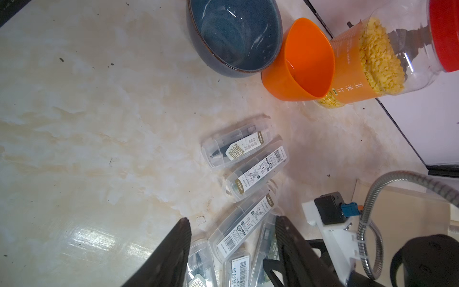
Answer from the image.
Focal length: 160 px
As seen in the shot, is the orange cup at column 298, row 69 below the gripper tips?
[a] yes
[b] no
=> [b]
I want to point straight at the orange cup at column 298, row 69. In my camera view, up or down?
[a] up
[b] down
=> [a]
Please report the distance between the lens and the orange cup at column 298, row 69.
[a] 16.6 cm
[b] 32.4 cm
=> [b]
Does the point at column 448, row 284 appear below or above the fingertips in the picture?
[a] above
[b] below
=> [b]
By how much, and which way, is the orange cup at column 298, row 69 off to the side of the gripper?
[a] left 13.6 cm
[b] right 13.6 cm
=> [b]
